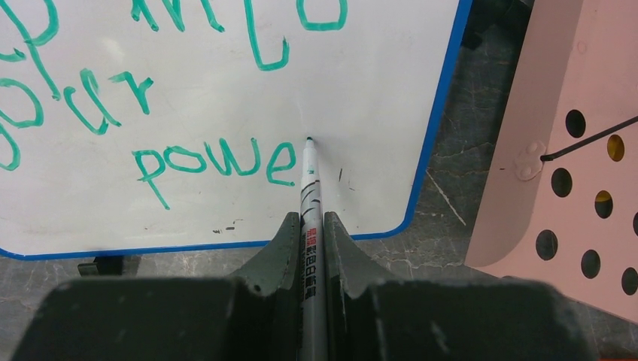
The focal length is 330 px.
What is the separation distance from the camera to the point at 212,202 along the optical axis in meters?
0.21

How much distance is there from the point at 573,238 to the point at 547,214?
0.03m

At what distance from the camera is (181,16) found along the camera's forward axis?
13.5cm

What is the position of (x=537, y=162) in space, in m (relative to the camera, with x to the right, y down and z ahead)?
(0.110, -0.010, 0.162)

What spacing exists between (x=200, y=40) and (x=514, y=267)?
21.5 cm

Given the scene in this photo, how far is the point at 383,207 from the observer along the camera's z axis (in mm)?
224

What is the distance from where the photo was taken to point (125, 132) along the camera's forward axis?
0.561 feet

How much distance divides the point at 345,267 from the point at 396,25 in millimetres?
113

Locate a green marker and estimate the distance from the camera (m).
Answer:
[308,189], 0.150 m

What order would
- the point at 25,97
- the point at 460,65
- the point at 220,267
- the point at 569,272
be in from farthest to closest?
the point at 460,65 → the point at 220,267 → the point at 569,272 → the point at 25,97

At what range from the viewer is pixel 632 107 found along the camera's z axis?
23.8 cm

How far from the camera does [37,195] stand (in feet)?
0.64

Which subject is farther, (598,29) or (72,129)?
(598,29)

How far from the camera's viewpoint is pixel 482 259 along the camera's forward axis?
17.6 centimetres

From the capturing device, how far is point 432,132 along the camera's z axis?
0.605 feet

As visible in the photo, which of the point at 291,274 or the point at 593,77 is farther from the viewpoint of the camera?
the point at 593,77

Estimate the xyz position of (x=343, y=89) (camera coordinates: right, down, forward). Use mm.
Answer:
(13, -46, 163)

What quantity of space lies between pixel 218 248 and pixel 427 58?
0.19m
